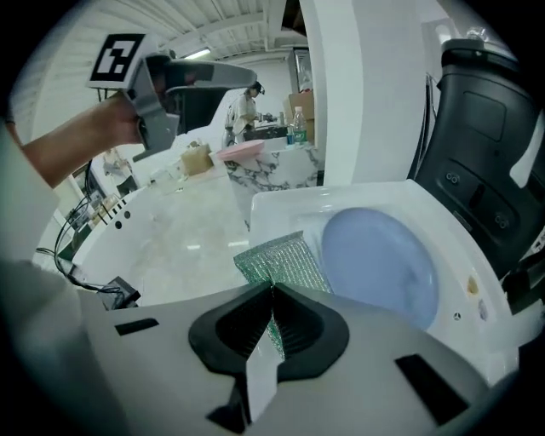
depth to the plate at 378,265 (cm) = 19.7
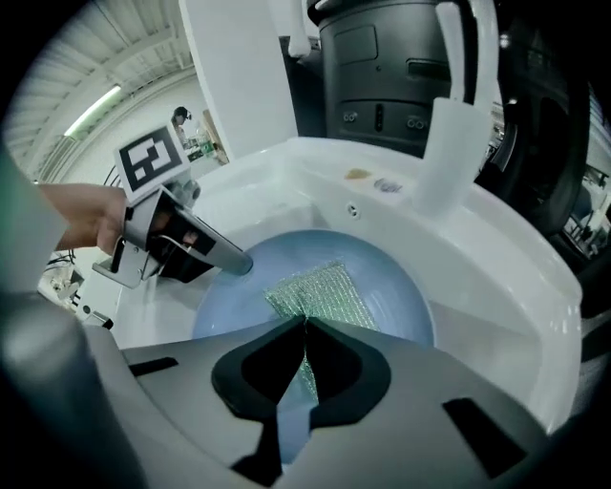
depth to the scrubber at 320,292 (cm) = 12.9
